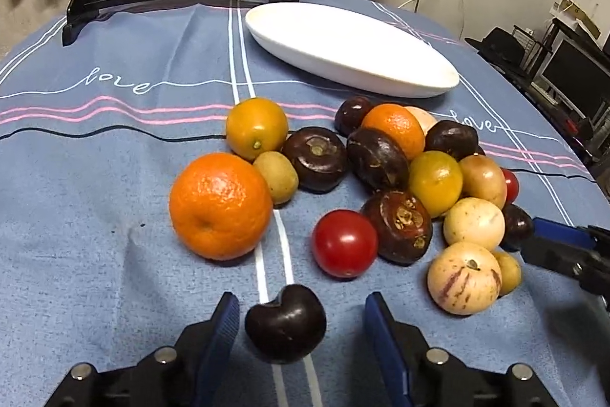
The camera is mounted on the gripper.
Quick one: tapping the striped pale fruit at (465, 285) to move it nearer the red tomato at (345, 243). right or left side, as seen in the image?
right
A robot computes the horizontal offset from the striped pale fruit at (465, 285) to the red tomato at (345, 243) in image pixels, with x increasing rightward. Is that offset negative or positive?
negative
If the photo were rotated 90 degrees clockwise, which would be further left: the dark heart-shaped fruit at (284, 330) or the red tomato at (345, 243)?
the dark heart-shaped fruit
